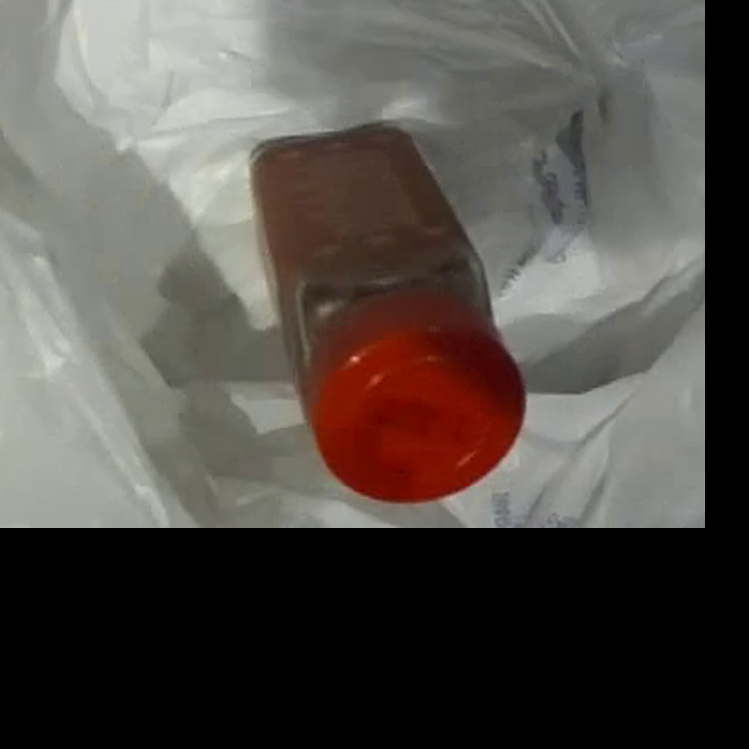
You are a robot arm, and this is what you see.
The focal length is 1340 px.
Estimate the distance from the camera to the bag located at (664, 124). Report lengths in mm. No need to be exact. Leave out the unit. 362
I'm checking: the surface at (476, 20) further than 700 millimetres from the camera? no
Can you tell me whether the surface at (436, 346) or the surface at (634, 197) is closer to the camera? surface at (436, 346)
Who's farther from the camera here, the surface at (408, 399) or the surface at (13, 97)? surface at (13, 97)
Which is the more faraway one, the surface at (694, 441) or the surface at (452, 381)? surface at (694, 441)
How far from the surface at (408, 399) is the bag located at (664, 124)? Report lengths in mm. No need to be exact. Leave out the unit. 134
